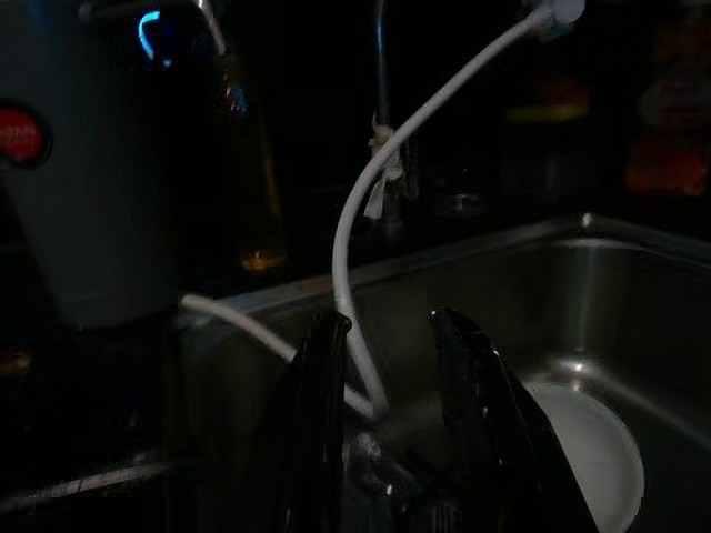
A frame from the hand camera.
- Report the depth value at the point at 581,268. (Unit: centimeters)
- Looks like 54.1 centimeters.
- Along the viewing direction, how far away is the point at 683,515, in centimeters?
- 41.5 centimeters, roughly.
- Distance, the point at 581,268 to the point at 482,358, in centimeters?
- Best guess: 52.2 centimeters.
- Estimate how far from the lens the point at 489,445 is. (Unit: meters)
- The depth is 0.068 meters.
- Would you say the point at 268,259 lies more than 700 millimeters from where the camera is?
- nope
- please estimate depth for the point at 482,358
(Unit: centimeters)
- 8.1 centimeters, roughly.
